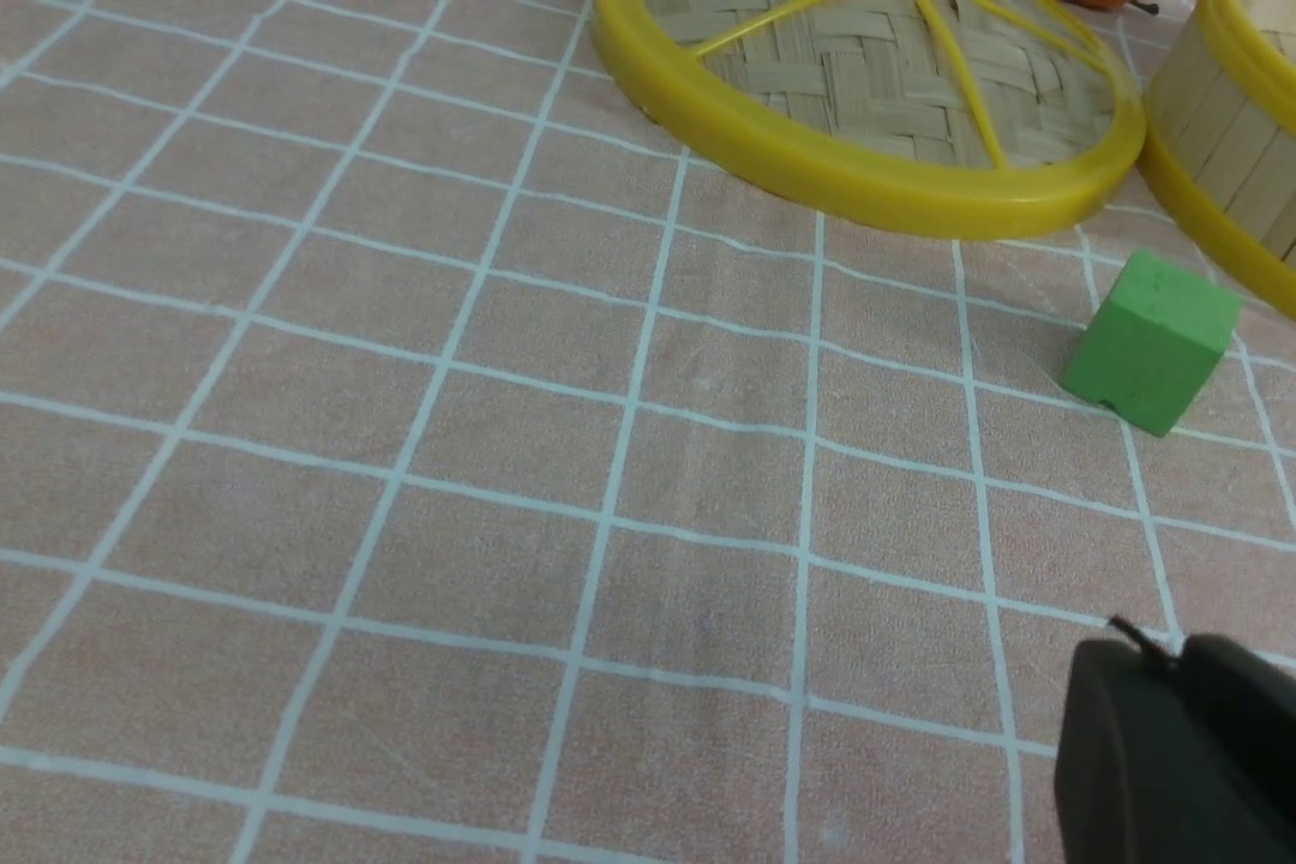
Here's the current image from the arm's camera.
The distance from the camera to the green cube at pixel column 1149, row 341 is 310 mm.
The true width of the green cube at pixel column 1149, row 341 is 36 mm.
